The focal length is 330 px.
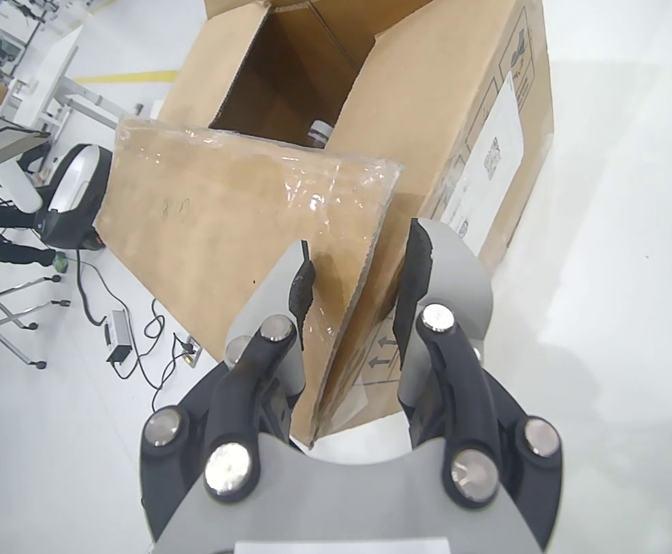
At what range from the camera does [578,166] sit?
9.03 inches

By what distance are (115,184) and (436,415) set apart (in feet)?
1.037

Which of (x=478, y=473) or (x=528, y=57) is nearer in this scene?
(x=478, y=473)

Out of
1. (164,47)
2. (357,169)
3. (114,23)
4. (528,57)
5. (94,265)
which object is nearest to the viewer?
(357,169)

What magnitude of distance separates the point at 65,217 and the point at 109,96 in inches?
70.56

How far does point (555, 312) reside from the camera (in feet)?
0.742

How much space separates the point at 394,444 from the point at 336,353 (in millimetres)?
190

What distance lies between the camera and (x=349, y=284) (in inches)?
4.79

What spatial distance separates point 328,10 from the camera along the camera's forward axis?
198mm

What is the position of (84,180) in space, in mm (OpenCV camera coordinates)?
(-1492, -567, 1913)

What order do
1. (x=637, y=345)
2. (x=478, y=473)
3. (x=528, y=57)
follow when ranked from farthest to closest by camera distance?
(x=637, y=345)
(x=528, y=57)
(x=478, y=473)

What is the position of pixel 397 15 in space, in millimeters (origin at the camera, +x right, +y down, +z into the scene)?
(35, -155, 175)

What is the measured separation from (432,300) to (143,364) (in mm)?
1834

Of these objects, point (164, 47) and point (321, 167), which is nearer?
point (321, 167)

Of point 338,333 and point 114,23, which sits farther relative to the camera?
point 114,23

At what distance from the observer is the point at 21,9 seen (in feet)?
13.177

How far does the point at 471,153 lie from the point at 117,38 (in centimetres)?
472.8

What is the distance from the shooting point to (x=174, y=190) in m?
0.206

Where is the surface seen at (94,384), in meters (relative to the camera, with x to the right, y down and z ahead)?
(-1.303, 0.580, 1.827)

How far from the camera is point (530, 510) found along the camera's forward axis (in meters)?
0.058

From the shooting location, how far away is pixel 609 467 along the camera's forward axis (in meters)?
0.195

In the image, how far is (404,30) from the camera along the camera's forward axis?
169 mm

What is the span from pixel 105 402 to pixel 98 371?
198mm
